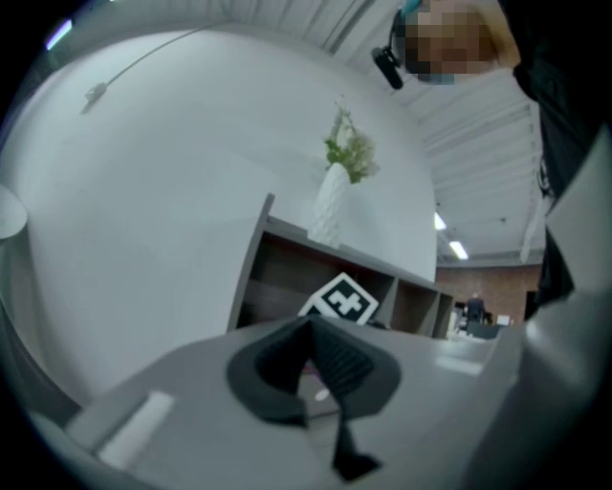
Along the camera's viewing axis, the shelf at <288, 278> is 33.6 centimetres out.
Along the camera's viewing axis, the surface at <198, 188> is 26.6 centimetres out.
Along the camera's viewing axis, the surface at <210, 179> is 27.8 centimetres out.
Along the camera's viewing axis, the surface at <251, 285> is 29.8 centimetres out.
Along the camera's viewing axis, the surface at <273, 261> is 32.5 centimetres out.
